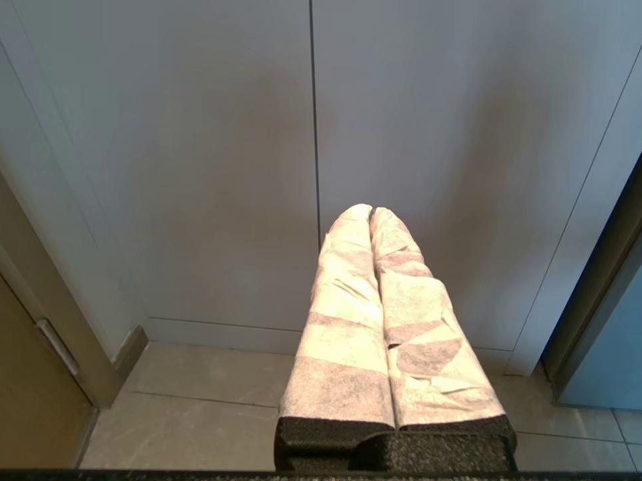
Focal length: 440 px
Input: What's the camera's distance to pixel 583,25? Report lengths in metres. Leave out the unit.
Output: 0.594
Input: depth check: pixel 138,419 vs pixel 570,55, which is farther
Output: pixel 138,419
Input: What distance separates pixel 349,118 from the camera? Report lengths in metres. Leave out the unit.
Output: 0.728
Input: What's the depth to pixel 371,43? Report lengths in metres. Leave out the unit.
Output: 0.647
Input: please estimate depth for pixel 27,194
Report lengths in metres. Leave out the unit.
Output: 0.764
Input: please estimate depth for pixel 145,292
Report lengths in metres. Leave out the unit.
Output: 1.092
Input: Not the pixel distance, the real one: how far is pixel 371,43 from pixel 27,194? Report lengths in metres. Leave out the unit.
Output: 0.626
